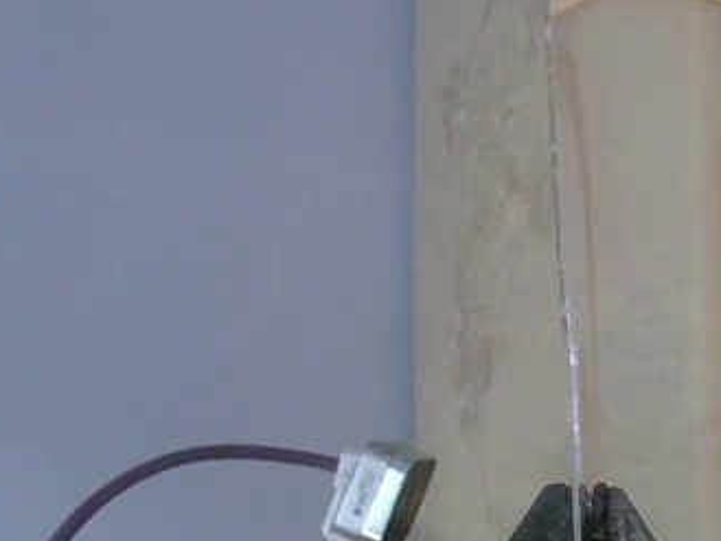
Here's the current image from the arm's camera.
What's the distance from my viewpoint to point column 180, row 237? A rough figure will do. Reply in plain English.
Estimated at 83 centimeters.
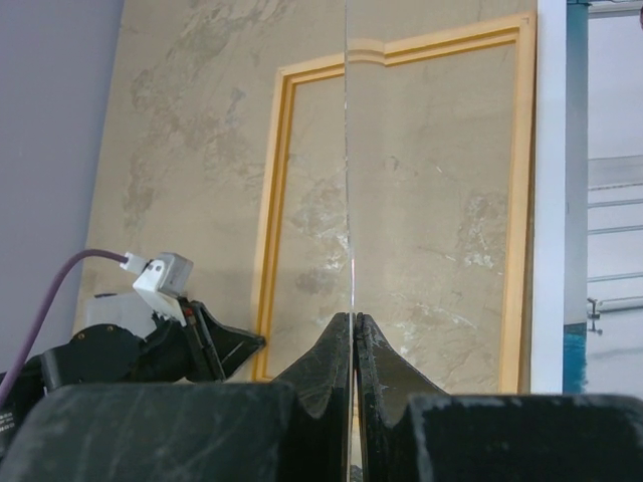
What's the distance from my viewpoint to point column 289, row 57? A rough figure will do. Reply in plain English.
Estimated at 62 centimeters.
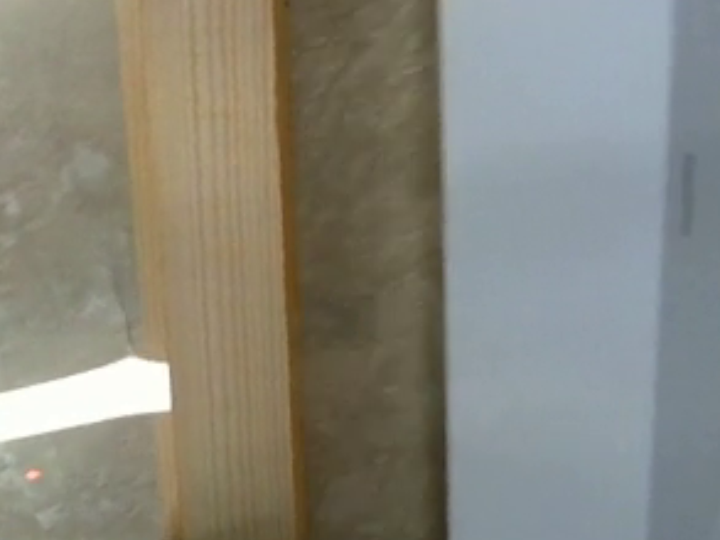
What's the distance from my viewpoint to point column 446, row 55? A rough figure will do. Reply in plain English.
Estimated at 13 centimeters.
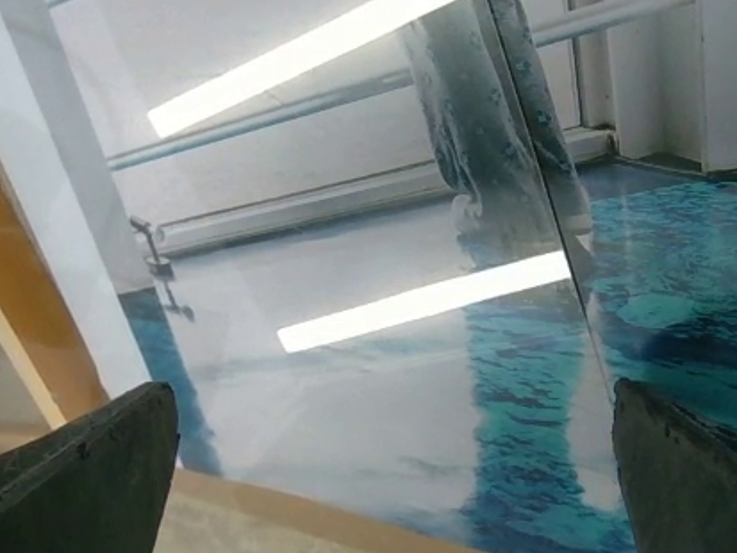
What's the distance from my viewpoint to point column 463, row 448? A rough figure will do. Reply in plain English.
Estimated at 19 centimeters.
